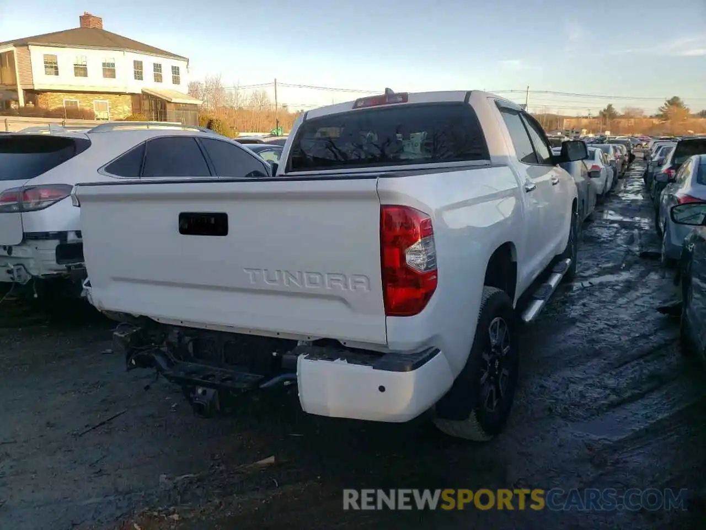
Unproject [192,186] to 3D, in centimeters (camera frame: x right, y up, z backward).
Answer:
(-82, 40, -305)

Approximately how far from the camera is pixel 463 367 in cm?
306

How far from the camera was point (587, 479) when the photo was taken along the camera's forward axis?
10.6ft

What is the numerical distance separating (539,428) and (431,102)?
2504 millimetres

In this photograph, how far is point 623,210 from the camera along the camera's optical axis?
15.8 m

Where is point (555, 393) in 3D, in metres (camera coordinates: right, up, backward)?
(1.48, -0.93, -4.34)

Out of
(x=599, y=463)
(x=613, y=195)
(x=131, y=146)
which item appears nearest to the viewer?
(x=599, y=463)

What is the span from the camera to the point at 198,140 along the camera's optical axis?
6.82m

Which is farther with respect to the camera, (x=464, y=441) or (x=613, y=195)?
(x=613, y=195)

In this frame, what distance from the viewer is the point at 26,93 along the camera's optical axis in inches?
1617

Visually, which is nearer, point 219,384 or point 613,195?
point 219,384

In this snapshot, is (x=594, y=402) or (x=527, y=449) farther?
(x=594, y=402)

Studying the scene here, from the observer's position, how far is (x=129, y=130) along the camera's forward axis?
6180 mm

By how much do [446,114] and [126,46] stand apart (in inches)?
1682

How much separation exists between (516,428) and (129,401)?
2.74m

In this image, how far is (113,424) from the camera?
4.00 metres

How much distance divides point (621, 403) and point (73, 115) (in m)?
42.8

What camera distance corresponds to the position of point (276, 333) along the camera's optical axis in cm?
301

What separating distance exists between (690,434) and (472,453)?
1410 millimetres

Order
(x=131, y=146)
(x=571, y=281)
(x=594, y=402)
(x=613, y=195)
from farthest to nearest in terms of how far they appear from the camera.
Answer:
(x=613, y=195) → (x=571, y=281) → (x=131, y=146) → (x=594, y=402)

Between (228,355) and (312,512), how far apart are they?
3.06 ft

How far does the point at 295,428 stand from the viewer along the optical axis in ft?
12.8

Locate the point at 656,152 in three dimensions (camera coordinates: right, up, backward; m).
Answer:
(10.87, 4.04, -21.36)
